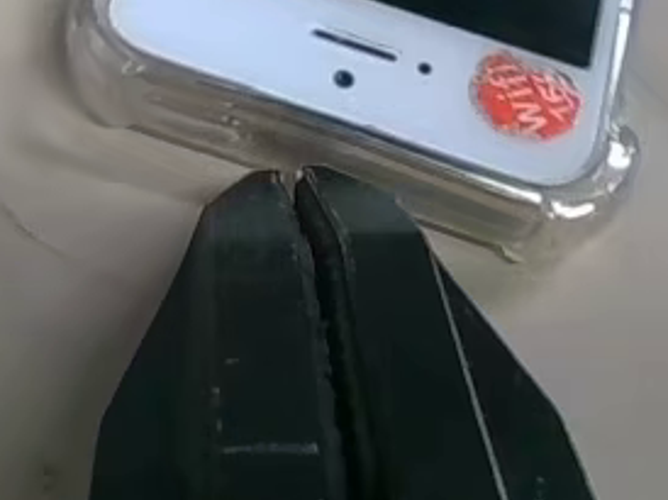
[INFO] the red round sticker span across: 12 mm.
